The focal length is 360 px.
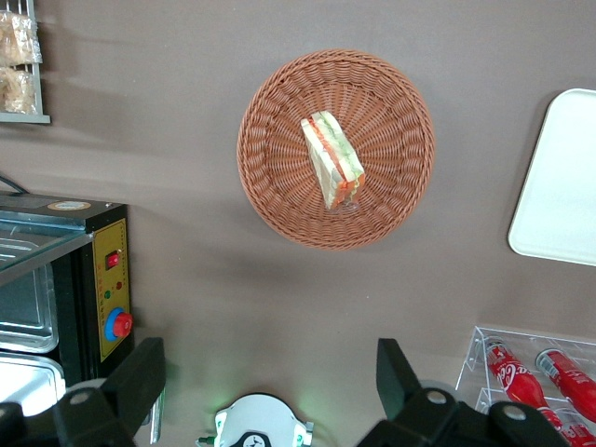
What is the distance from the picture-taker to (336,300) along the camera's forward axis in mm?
654

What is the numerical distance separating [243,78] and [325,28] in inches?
5.69

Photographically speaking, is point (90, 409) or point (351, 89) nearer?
point (90, 409)

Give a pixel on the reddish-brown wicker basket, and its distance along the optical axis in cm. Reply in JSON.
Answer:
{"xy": [280, 187], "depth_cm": 59.4}

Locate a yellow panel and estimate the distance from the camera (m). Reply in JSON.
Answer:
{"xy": [107, 288], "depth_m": 0.588}

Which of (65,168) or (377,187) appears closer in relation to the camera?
(377,187)

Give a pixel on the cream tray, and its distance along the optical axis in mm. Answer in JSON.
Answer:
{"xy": [563, 187], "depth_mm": 570}

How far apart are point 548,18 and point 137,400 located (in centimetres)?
67.0

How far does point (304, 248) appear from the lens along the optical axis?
0.63m

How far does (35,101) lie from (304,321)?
0.58 m

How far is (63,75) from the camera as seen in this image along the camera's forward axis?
1.907ft

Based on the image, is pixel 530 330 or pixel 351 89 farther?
pixel 530 330

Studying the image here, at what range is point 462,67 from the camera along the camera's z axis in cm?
53.8

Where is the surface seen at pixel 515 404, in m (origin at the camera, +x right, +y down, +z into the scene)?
(0.059, 0.048, 0.098)

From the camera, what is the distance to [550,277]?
2.022ft

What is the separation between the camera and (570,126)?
546mm

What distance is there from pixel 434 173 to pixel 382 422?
0.55 meters

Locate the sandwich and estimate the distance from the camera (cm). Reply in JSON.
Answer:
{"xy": [331, 160], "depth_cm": 48.6}

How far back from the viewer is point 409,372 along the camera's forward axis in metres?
0.12

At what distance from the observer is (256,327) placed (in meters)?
0.68

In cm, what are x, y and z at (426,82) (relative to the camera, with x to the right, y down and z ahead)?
(19.2, -22.2, 54.7)
